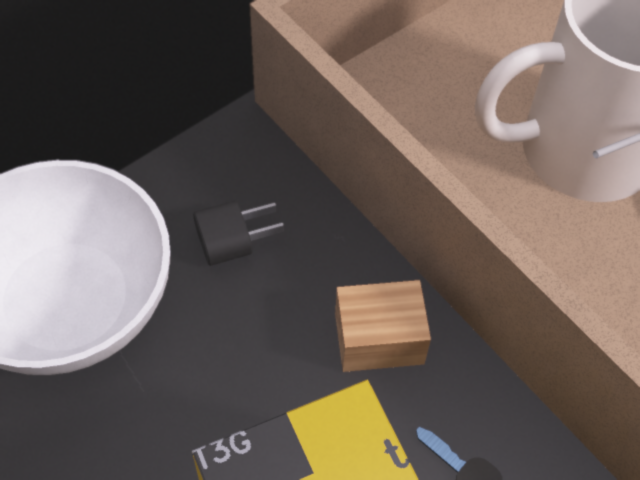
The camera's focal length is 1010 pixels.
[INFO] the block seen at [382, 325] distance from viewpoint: 46.2 cm
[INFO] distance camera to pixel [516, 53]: 46.9 cm
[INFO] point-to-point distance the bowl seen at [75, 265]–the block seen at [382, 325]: 15.7 cm
